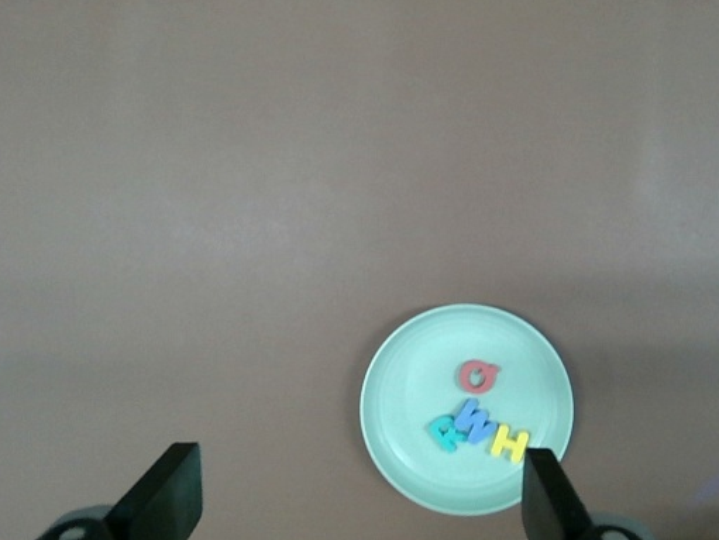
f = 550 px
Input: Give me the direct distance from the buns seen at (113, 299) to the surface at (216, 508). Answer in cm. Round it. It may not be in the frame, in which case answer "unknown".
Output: unknown
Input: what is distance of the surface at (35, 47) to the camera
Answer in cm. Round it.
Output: Along the camera's viewing axis, the surface at (35, 47) is 57 cm out.
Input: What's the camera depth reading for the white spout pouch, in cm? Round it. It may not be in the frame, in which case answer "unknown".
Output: unknown
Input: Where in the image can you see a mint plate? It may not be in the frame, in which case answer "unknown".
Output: (408, 375)
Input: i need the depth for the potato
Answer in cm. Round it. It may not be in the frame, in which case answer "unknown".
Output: unknown
